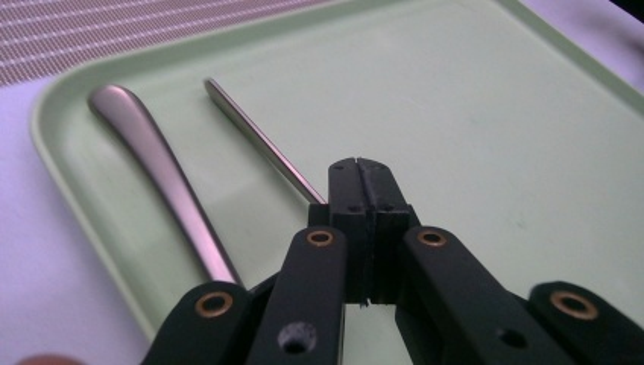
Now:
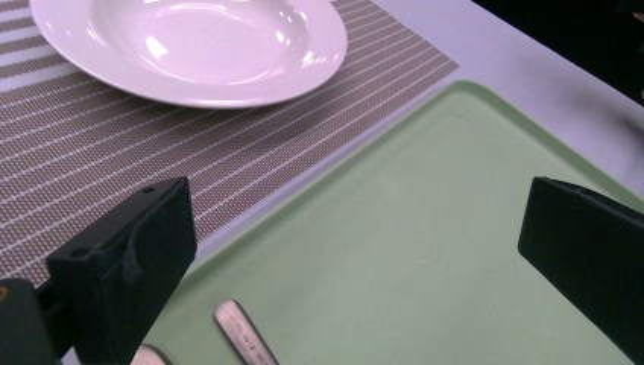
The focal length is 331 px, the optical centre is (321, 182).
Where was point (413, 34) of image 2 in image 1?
out of view
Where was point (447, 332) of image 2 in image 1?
[424, 153]
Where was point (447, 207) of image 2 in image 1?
[440, 67]
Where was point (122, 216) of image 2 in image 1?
on the gripper
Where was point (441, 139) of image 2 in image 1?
[442, 18]
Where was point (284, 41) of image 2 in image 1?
out of view
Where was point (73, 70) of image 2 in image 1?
out of view
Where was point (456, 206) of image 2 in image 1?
[449, 68]
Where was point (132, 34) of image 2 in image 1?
out of view
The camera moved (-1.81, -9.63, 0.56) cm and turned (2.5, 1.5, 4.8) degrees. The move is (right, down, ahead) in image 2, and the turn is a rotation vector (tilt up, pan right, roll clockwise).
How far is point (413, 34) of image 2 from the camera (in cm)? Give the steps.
In image 1: out of view, so can't triangulate
Depth ≈ 37.6 cm
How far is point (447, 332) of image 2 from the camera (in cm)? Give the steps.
In image 1: (424, 153)
Lens distortion: small
With the camera's turn undone = (424, 153) rotated by (-2.5, -1.5, -4.8) degrees = (412, 160)
Disparity in y = 160 - 332 = -172 px
Pixels from centre = 160 - 182 = -22 px
Depth = (focal length · move down - pixels from centre · move ahead) / disparity = (331 · (-9.63) - (-22) · 0.56) / (-172) = (-3187.53 - (-12.32)) / (-172) = -3175.21 / (-172) = 18.5 cm
